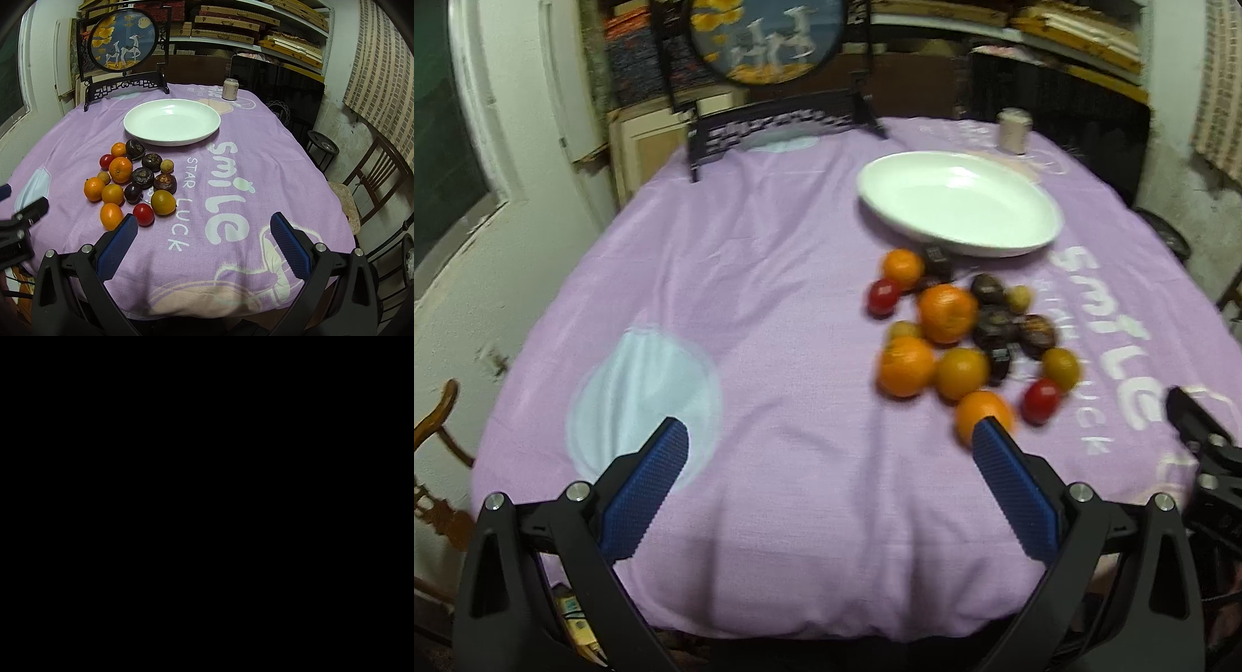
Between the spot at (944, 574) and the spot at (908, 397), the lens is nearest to the spot at (944, 574).
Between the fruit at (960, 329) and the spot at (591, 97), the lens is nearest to the fruit at (960, 329).
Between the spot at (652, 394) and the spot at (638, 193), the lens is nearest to the spot at (652, 394).
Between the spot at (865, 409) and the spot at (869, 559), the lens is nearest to the spot at (869, 559).
